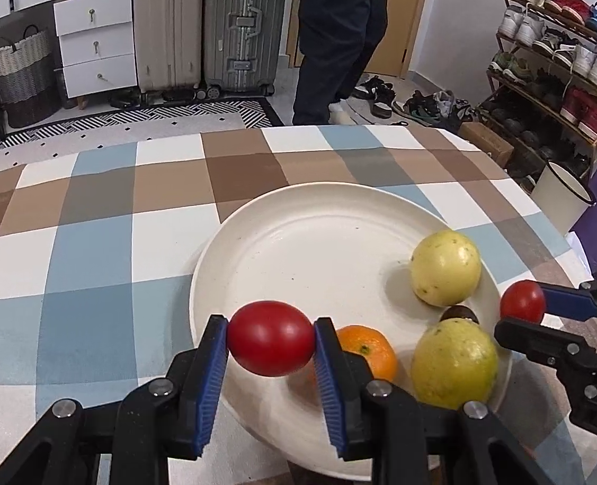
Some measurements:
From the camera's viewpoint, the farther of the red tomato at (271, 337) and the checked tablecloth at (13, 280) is the checked tablecloth.
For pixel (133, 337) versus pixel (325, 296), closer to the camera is pixel (133, 337).
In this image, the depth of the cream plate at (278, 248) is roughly 252 mm.
